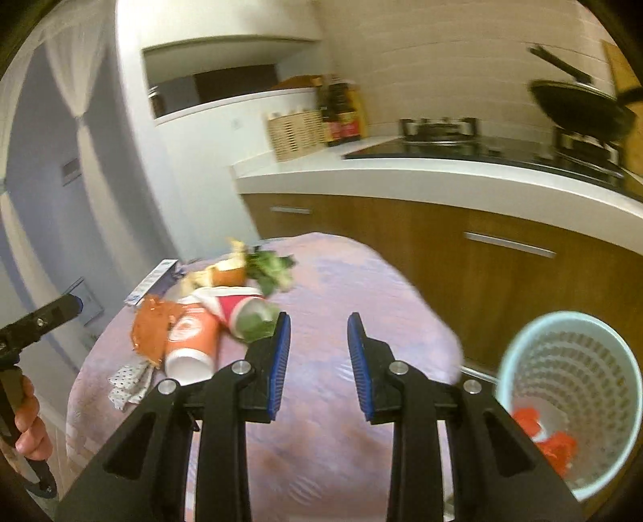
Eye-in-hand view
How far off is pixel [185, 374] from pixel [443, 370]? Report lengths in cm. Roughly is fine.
25cm
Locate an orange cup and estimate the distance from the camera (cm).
[193, 341], 22cm
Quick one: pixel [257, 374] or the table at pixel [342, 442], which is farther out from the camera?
the table at pixel [342, 442]
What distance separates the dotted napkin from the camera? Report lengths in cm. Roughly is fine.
20cm
